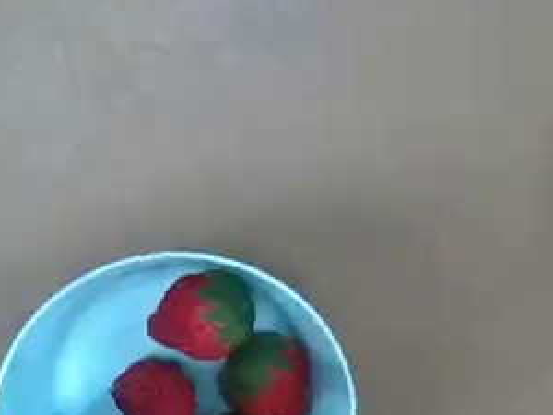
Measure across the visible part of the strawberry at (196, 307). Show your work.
Real size ~ 3.2 cm
Endpoints: (166, 293), (249, 334)
Size in pixels = sqrt((249 - 166)**2 + (334 - 293)**2) = 93 px
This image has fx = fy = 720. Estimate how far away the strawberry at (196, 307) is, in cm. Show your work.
Depth = focal length * real size / size in pixels = 720 * 3.2 / 93 = 24.8 cm
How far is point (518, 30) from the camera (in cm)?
27.7
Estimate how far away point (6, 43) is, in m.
0.252
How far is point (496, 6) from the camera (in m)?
0.274
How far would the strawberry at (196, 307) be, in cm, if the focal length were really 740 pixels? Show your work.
Depth = focal length * real size / size in pixels = 740 * 3.2 / 93 = 25.5 cm
